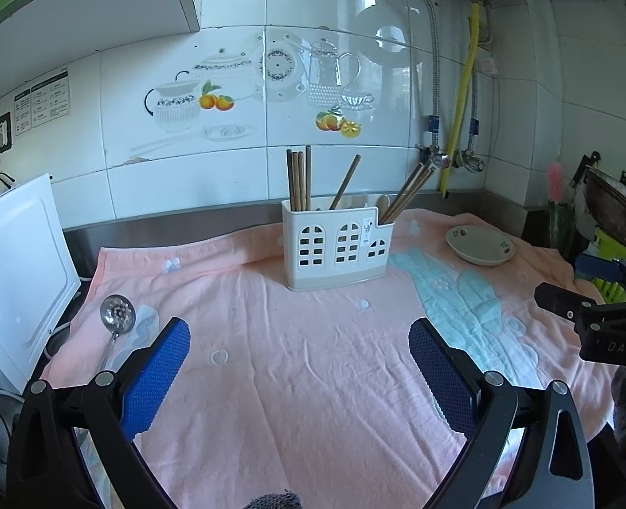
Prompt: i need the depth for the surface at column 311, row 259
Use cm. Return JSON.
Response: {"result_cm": 44.4}

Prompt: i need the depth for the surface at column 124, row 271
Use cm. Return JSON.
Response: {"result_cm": 45.6}

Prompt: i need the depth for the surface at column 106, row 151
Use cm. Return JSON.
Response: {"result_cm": 38.5}

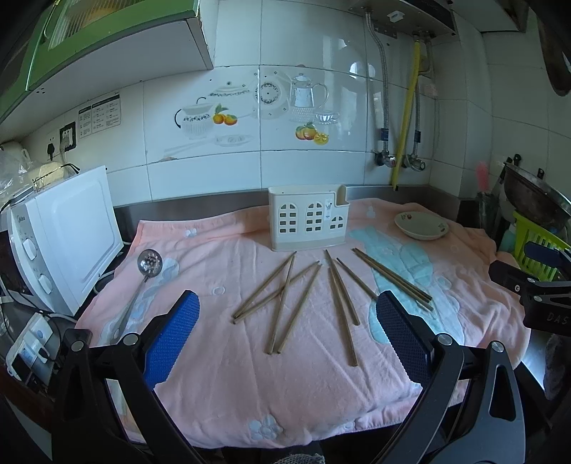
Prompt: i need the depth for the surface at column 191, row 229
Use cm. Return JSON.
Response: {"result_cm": 57.4}

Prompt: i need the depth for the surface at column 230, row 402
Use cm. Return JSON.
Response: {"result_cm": 19.4}

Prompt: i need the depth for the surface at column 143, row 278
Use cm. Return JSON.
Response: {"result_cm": 40.2}

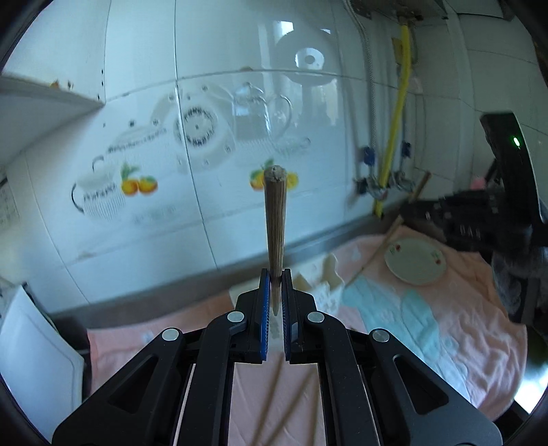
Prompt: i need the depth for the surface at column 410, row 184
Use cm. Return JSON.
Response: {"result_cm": 47.9}

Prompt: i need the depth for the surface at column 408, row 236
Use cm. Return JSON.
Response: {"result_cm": 54.8}

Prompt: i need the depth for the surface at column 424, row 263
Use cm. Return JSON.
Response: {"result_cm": 47.1}

